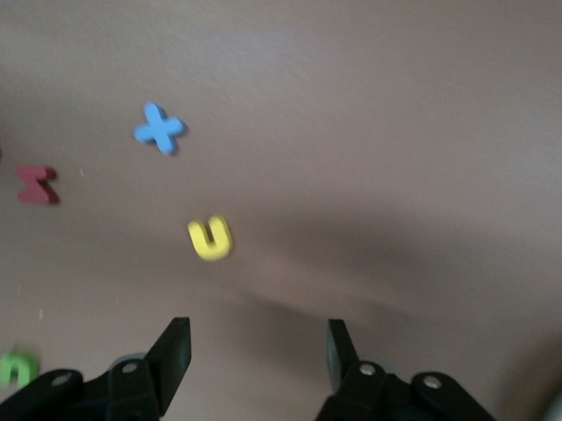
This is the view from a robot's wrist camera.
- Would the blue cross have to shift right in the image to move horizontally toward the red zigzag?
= no
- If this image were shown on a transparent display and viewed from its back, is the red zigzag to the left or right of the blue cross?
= right
